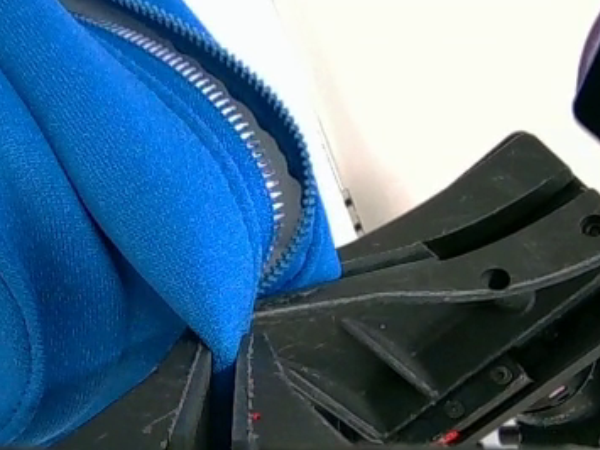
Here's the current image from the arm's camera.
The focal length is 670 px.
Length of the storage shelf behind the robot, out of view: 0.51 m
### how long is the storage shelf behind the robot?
The storage shelf is 0.51 m long.

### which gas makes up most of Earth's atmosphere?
Nitrogen

### Give the depth of the spot at pixel (261, 391) relative to the camera. Reply in plain English.
The depth is 10.3 cm.

### Please report the distance between the lens and the spot at pixel (46, 146). Reply in plain English.
It's roughly 11.7 cm from the lens.

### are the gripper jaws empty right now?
No, they're holding something

### How far away from the viewer does the spot at pixel (523, 219) sit? Reply in plain English.
I'd estimate 21.3 cm.

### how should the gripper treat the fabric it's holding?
Gently, without yanking it

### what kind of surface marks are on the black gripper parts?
They have light scuffs and scratches, mostly along the edges.

### If I'm looking through this camera, how far away is the zipper teeth at (220, 95)? Reply in plain English.
Maybe 14.0 cm.

